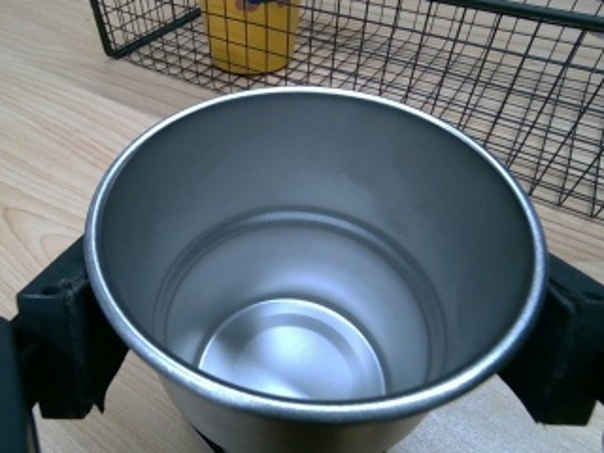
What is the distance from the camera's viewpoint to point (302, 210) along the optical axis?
105 mm

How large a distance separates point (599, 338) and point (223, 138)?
75mm

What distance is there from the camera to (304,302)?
4.75 inches

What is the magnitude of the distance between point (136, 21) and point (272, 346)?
13.08 inches

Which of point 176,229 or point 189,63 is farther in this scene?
point 189,63

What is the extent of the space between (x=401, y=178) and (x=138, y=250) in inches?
2.29

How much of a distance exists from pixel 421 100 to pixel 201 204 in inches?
7.88

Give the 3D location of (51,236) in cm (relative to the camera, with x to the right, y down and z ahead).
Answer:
(-11.2, 0.5, 17.3)

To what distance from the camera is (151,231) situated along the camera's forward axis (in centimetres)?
8.3

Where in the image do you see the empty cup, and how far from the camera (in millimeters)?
(306, 284), 118 millimeters

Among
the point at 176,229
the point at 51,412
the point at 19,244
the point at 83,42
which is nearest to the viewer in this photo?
the point at 51,412

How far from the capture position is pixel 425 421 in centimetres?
13.0

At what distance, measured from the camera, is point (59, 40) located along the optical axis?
1.018ft

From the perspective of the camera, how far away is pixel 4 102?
0.25 m

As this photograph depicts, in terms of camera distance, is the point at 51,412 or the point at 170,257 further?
the point at 170,257

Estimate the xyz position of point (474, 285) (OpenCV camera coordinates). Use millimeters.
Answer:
(33, 11, 81)

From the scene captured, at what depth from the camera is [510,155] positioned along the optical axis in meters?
0.22

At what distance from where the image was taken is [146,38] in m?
0.30
